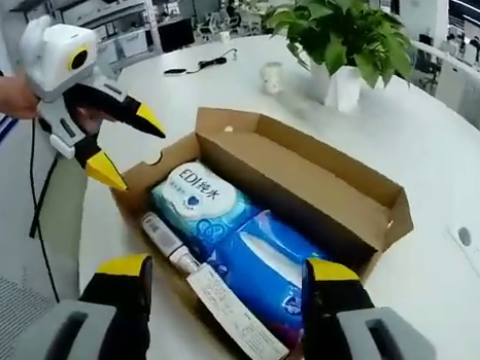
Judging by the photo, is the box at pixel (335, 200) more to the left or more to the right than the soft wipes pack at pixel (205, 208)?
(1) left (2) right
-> (2)
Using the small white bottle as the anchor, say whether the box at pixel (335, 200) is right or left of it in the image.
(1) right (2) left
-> (1)
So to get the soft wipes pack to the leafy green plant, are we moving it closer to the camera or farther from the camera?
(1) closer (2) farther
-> (2)
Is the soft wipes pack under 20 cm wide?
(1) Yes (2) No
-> (1)
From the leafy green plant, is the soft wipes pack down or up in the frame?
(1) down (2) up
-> (1)
